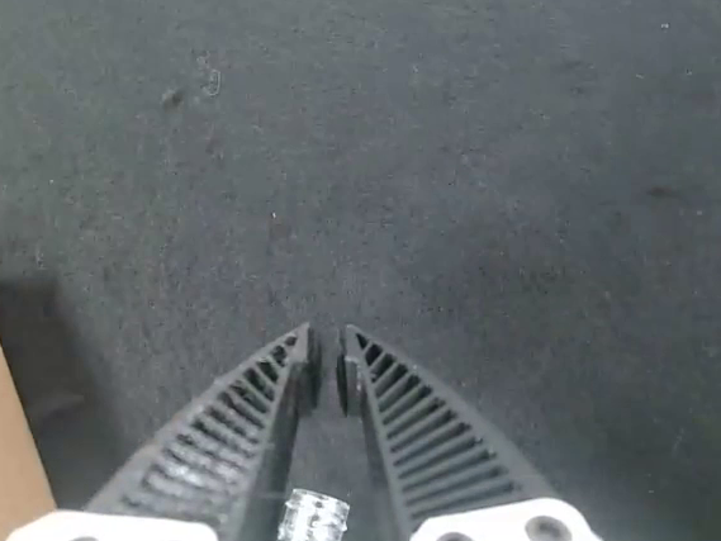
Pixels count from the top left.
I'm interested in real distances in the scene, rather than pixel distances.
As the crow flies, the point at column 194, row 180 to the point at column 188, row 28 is 7.9 cm.
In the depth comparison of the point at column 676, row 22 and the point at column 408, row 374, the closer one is the point at column 408, row 374.
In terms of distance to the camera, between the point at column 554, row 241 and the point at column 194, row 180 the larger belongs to the point at column 194, row 180.
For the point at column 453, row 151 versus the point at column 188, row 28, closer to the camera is the point at column 453, row 151.
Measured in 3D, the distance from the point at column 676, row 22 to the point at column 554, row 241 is 9.9 cm.
